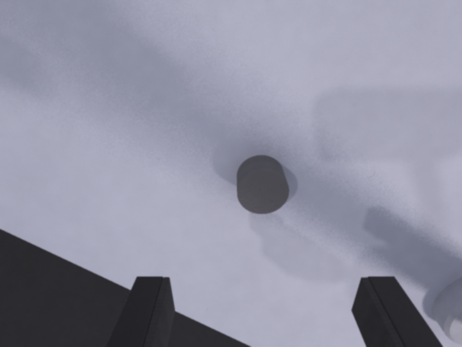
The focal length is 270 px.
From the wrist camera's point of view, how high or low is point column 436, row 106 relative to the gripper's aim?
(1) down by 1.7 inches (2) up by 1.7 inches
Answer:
2
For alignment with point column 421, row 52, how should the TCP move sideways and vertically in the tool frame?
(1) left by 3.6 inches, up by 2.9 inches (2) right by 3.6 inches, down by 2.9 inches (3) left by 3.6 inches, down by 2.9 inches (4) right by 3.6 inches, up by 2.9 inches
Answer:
4
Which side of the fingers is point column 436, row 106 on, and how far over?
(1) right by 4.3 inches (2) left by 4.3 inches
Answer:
1
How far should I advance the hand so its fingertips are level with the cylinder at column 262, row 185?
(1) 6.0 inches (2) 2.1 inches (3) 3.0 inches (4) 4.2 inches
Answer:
3
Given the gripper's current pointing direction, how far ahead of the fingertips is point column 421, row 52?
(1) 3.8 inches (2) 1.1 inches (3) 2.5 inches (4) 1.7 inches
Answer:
1
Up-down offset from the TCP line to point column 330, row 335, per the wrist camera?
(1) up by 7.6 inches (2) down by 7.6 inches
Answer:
2
